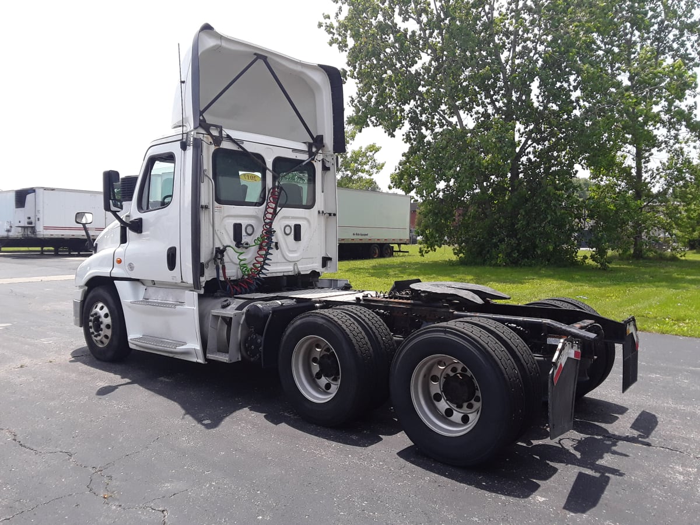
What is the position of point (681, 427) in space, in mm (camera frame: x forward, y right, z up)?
(4766, 2867, -1432)

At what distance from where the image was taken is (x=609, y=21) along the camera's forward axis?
21.0 meters

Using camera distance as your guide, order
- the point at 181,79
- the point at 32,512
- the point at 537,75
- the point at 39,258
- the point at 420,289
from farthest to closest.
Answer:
the point at 39,258 → the point at 537,75 → the point at 181,79 → the point at 420,289 → the point at 32,512

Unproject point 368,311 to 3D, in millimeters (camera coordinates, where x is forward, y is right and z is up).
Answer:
(5039, 168, -446)

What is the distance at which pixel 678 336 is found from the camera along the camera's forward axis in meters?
9.09

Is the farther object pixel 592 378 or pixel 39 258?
pixel 39 258

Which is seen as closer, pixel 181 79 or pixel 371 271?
pixel 181 79

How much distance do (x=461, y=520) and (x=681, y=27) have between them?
32055mm

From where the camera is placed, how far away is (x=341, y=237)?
97.6 feet

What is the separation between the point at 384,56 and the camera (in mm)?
23984

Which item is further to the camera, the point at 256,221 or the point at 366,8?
the point at 366,8

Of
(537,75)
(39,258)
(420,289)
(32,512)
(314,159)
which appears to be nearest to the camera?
(32,512)

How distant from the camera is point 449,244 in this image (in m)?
25.3

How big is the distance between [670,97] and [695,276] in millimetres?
7145

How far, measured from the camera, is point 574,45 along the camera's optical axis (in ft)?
67.8

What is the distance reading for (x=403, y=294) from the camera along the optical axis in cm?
571

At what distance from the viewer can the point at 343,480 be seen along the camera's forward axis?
3.78m

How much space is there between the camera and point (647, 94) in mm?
21812

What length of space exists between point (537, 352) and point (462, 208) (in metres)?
20.3

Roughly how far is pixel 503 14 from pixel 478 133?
521 cm

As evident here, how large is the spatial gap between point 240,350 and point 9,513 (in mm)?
2562

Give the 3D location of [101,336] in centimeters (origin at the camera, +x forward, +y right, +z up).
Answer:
(706, -319, -95)

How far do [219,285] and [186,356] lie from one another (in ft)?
2.86
